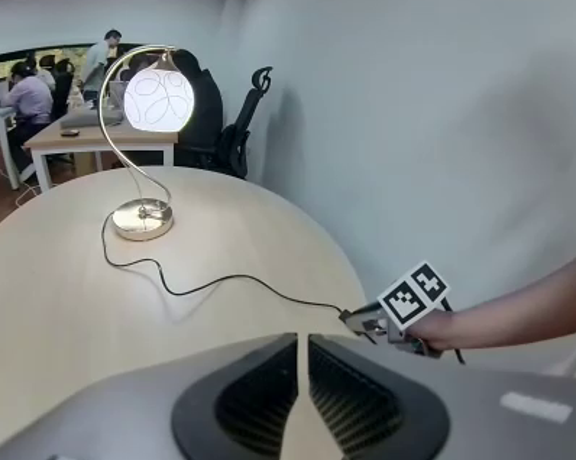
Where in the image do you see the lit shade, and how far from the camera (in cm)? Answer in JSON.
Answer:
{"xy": [158, 99], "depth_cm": 31.1}

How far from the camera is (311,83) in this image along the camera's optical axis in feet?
3.857

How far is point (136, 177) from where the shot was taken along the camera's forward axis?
666 millimetres

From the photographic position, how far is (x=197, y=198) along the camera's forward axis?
0.655 m

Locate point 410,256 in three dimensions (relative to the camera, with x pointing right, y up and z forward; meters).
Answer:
(0.451, -0.099, 0.738)

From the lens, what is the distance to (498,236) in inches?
18.54

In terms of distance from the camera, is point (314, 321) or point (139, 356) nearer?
point (139, 356)

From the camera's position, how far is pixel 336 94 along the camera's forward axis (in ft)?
3.316

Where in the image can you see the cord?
(236, 277)

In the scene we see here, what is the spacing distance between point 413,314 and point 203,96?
59.31 inches

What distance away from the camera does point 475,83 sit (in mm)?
465

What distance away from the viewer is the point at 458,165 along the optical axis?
0.565m

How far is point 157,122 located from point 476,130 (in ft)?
2.696

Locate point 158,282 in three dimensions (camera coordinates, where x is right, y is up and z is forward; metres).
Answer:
(-0.257, -0.104, 0.395)

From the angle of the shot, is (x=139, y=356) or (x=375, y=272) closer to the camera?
(x=139, y=356)

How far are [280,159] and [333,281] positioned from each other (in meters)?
1.235

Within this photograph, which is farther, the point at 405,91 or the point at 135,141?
the point at 135,141

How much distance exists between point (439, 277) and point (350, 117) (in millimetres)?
891

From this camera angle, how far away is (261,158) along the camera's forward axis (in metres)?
1.858
